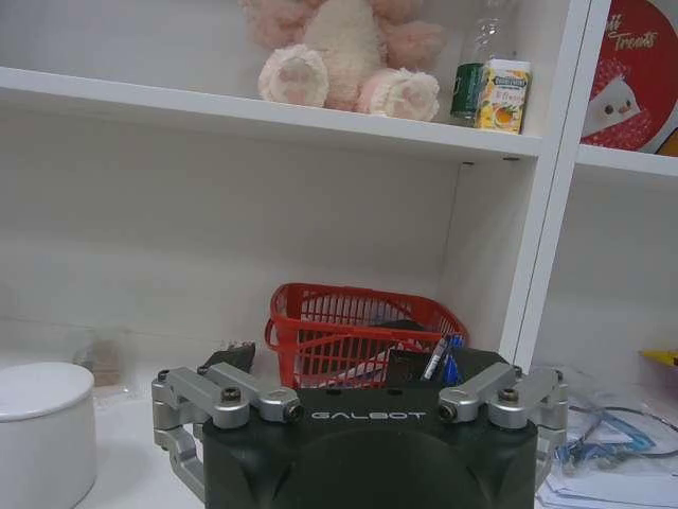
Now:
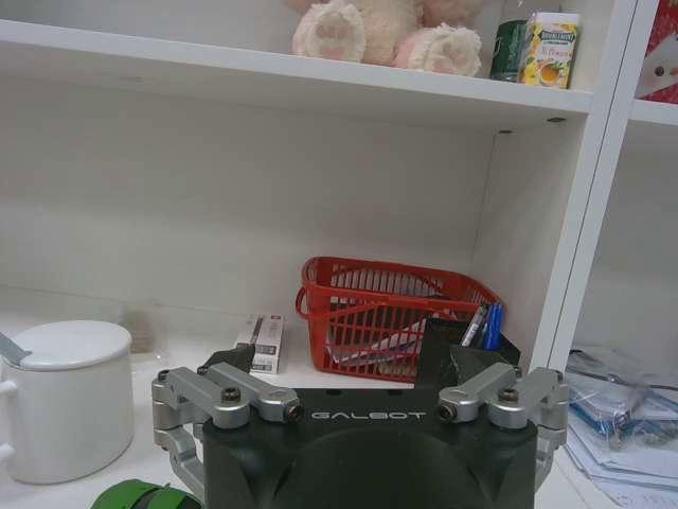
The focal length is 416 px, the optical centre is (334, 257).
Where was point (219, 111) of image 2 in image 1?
[190, 141]
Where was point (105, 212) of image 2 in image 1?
[74, 240]
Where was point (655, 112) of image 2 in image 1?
[599, 157]
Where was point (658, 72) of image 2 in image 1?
[607, 110]
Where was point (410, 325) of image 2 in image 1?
[376, 354]
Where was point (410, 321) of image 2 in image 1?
[376, 351]
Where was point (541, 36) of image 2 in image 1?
[495, 81]
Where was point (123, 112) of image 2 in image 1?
[92, 141]
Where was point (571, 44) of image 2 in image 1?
[523, 89]
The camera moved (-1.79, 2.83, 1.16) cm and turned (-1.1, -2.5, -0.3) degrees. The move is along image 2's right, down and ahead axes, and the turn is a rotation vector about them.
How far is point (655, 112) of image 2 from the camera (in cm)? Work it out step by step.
Same point in image 1: (599, 157)
Lens distortion: small
Corrected for the turn = (599, 157) rotated by (1.1, 2.5, 0.3) degrees = (627, 147)
Parallax in y = 147 − 112 = 35 px
Pixels from centre = 147 − 257 = -110 px
Depth = (focal length × move down − pixels from centre × move ahead) / parallax = (416 × 2.83 − (-110) × 1.16) / 35 = (1177.28 − (-127.6)) / 35 = 1304.88 / 35 = 37.3 cm
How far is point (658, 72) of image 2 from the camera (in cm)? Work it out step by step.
Same point in image 1: (607, 110)
Lens distortion: small
Corrected for the turn = (607, 110) rotated by (1.1, 2.5, 0.3) degrees = (637, 98)
Parallax in y = 98 − 72 = 26 px
Pixels from centre = 98 − 257 = -159 px
Depth = (focal length × move down − pixels from centre × move ahead) / parallax = (416 × 2.83 − (-159) × 1.16) / 26 = (1177.28 − (-184.44)) / 26 = 1361.72 / 26 = 52.4 cm
